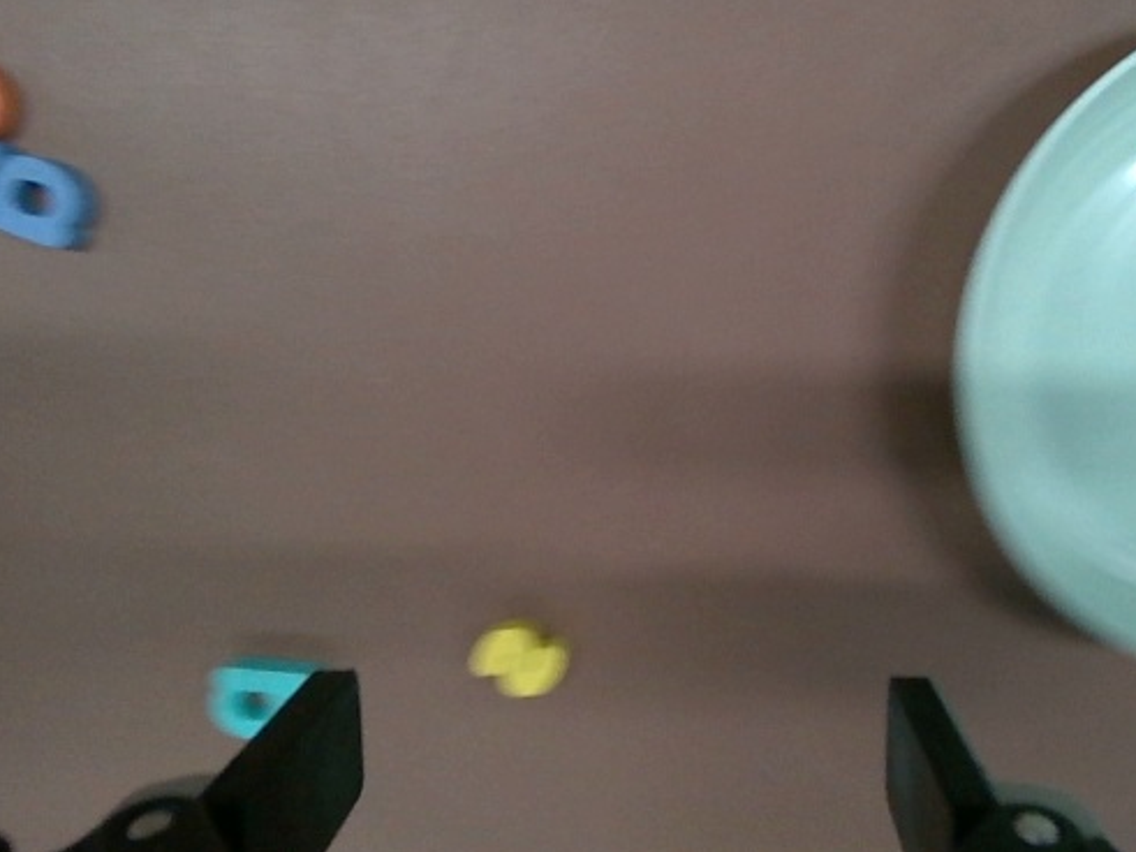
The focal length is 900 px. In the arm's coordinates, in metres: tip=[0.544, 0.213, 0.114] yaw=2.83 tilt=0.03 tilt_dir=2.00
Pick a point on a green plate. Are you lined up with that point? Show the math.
Green plate: at (1104, 276)
Where the gripper would land: (645, 506)
Offset right in the picture ≈ 0.140 m
Offset up in the picture ≈ 0.070 m
Picture right, in the arm's axes = (cos(yaw), sin(yaw)) = (cos(2.83), sin(2.83)) = (-0.952, 0.307)
Picture up, in the arm's axes = (-sin(yaw), cos(yaw)) = (-0.307, -0.952)
Move = offset right × picture right + offset up × picture up = 0.140 × (-0.952, 0.307) + 0.070 × (-0.307, -0.952) = (-0.155, -0.024) m
New position = tip + move = (0.544, 0.213) + (-0.155, -0.024) = (0.389, 0.189) m
Length of the move = √((-0.155)² + (-0.024)²) = 0.157 m
Lined up (within 0.02 m)? 0.157 ≥ 0.02, so no
